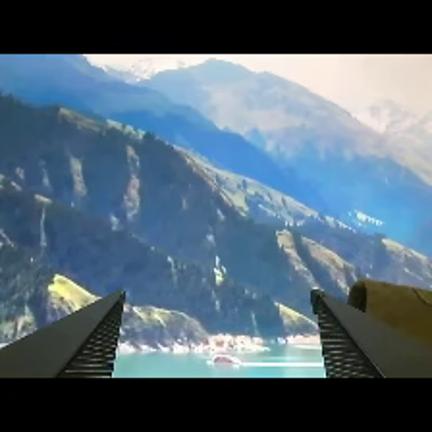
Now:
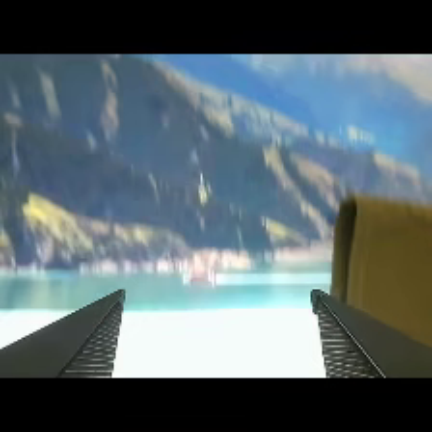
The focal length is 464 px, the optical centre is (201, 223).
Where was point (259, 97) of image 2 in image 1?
[272, 181]
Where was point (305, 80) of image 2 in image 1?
[315, 165]
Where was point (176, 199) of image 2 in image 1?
[193, 280]
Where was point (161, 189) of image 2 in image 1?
[178, 270]
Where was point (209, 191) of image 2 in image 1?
[224, 273]
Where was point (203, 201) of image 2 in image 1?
[218, 282]
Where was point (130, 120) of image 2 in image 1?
[150, 202]
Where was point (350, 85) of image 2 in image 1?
[357, 170]
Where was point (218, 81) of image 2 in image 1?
[234, 166]
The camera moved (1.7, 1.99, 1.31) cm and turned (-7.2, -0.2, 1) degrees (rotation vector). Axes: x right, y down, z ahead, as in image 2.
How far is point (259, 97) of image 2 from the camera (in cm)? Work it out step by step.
In image 1: (272, 181)
Lens distortion: small
Without the rotation = (272, 181) rotated by (7.2, 0.2, -1) degrees = (274, 120)
Parallax in y = 120 - 97 = 23 px
Pixels from centre = 120 - 223 = -103 px
Depth = (focal length * move down - pixels from centre * move ahead) / parallax = (464 * 1.99 - (-103) * 1.31) / 23 = (923.36 - (-134.93)) / 23 = 1058.29 / 23 = 46.0 cm
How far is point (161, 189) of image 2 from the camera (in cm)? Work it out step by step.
In image 1: (178, 270)
Lens distortion: small
Without the rotation = (178, 270) rotated by (7.2, 0.2, -1) degrees = (180, 212)
Parallax in y = 212 - 189 = 23 px
Pixels from centre = 212 - 223 = -11 px
Depth = (focal length * move down - pixels from centre * move ahead) / parallax = (464 * 1.99 - (-11) * 1.31) / 23 = (923.36 - (-14.41)) / 23 = 937.77 / 23 = 40.8 cm
